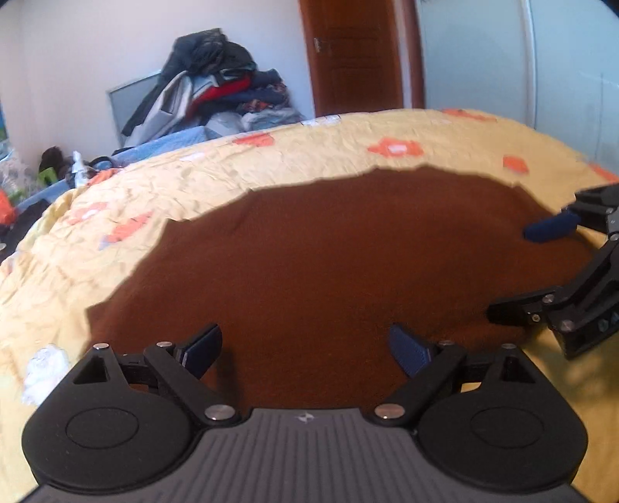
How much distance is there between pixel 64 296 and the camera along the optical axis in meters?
0.246

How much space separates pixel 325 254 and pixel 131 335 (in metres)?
0.159

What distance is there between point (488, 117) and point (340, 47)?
2.054m

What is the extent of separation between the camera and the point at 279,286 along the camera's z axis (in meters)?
0.205

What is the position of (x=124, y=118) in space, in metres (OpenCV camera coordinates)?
(-1.529, -1.233, 1.944)

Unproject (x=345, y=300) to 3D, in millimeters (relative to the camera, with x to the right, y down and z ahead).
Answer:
(27, 24, 185)

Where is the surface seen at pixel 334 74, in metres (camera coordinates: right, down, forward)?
(0.271, -1.619, 2.145)

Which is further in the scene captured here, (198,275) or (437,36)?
(437,36)

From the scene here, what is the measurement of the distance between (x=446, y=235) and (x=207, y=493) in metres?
0.237

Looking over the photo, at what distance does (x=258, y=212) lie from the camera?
295mm

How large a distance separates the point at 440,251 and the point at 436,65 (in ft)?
4.889

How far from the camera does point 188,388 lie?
7.1 centimetres

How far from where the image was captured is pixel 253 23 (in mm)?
1772

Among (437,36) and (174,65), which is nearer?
(437,36)

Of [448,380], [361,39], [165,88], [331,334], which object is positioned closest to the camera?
[448,380]

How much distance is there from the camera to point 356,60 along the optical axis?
2.097 metres

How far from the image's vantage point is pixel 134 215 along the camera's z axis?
0.377 metres

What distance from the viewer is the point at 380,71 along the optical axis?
2.191 meters

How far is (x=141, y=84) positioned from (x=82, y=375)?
8.624 ft

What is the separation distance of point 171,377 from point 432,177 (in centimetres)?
33.5

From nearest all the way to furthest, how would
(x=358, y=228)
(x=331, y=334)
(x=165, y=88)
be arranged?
(x=331, y=334), (x=358, y=228), (x=165, y=88)

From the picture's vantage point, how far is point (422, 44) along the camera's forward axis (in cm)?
116.0

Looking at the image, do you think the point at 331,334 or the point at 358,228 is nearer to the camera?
the point at 331,334
